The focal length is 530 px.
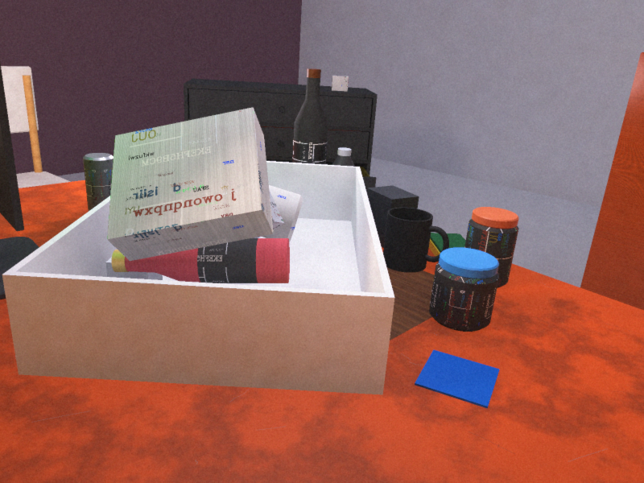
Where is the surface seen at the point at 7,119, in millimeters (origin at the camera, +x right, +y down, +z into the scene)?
(-318, -123, 541)

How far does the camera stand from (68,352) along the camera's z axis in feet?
1.885

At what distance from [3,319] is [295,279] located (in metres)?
0.403

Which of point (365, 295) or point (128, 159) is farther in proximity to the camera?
point (128, 159)

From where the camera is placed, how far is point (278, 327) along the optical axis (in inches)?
22.12

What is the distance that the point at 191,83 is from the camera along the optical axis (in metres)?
2.424

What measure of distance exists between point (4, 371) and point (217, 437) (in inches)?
10.41

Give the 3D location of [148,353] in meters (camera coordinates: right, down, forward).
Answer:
(-0.186, 0.121, 0.574)

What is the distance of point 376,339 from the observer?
1.858 ft

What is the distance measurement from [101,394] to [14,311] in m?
0.125

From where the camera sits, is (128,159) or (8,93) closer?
(128,159)

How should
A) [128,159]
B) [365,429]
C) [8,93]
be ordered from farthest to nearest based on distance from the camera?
[8,93]
[128,159]
[365,429]

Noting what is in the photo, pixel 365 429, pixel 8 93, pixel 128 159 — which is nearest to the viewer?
pixel 365 429

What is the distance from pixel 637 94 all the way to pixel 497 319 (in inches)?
61.86

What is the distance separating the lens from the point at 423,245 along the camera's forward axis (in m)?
0.903

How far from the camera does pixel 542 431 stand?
0.550 metres

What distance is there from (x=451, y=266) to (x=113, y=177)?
0.456 metres

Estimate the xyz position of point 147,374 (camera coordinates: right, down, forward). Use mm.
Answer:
(-190, 146, 584)

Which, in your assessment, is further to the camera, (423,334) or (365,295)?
(423,334)

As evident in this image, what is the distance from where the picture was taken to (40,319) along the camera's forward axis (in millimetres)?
560

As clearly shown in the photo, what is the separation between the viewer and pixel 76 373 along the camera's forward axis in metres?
0.584

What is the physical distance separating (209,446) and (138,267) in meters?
0.290

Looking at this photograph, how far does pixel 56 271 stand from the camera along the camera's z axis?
0.640m
